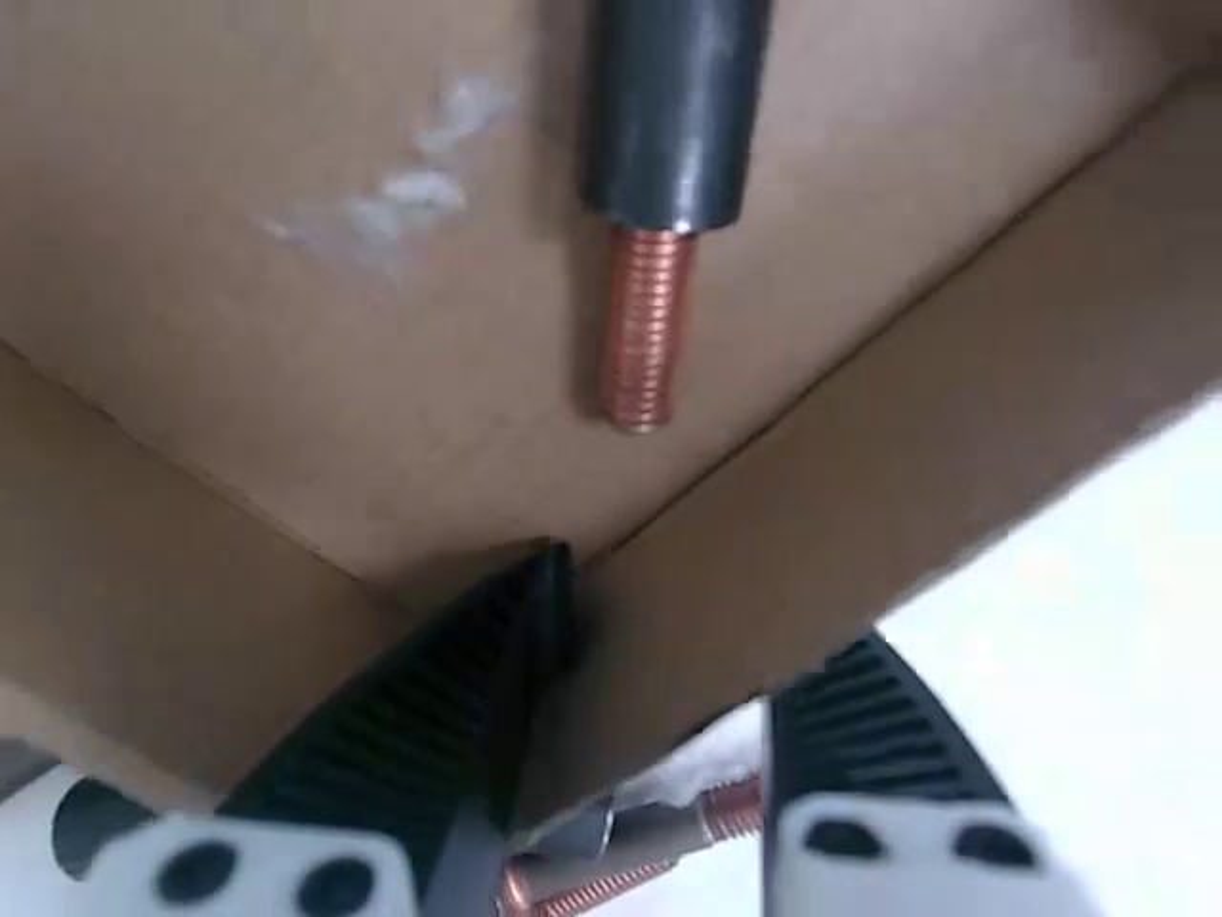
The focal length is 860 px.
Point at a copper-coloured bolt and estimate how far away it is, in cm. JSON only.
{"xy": [652, 262], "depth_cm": 9.8}
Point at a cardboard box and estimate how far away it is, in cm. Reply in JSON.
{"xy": [291, 415], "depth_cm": 12.0}
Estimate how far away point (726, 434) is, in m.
0.12
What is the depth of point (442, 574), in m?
0.13
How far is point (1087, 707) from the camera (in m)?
0.14
